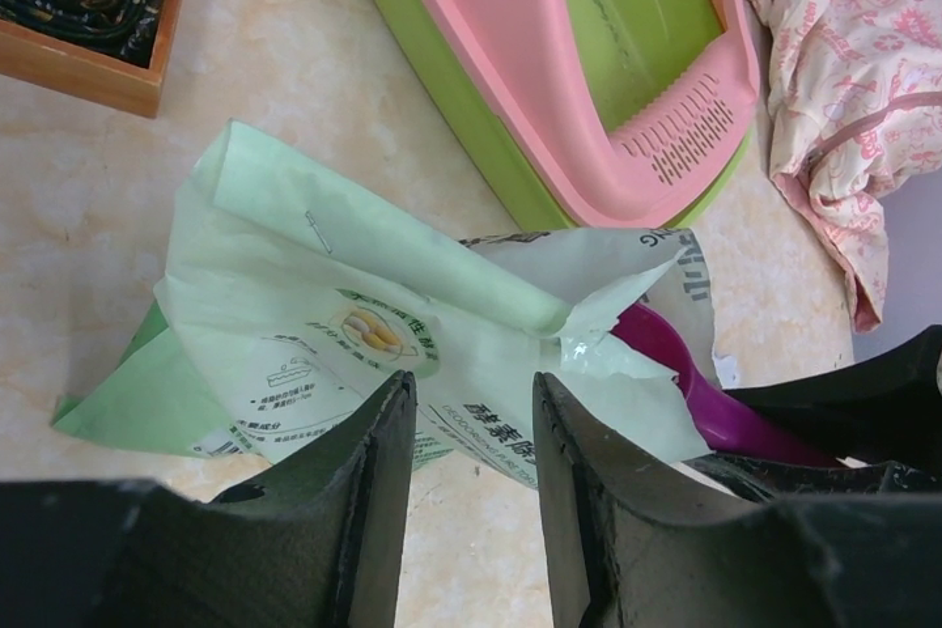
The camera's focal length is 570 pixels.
The pale green printed plastic bag @ (x=319, y=295) is the target. Which way does the magenta plastic scoop @ (x=735, y=431) have to move in the image to reach it, right or left?
left
From the magenta plastic scoop @ (x=735, y=431), is the pale green printed plastic bag @ (x=319, y=295) down or up in the frame?
up
